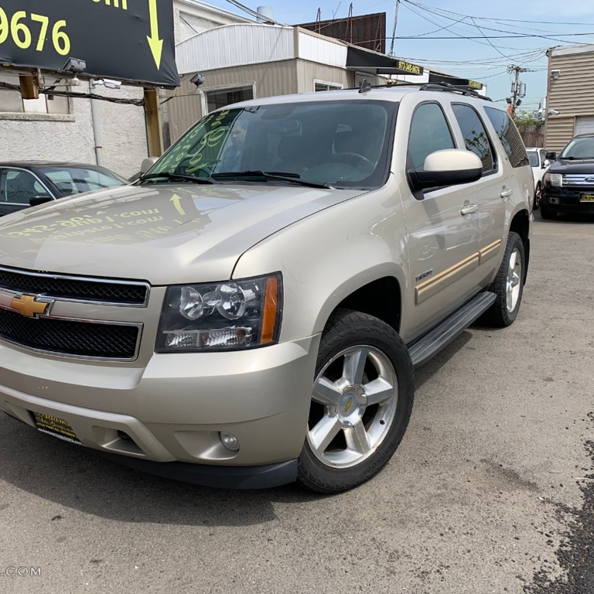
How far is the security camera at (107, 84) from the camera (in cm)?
761.3
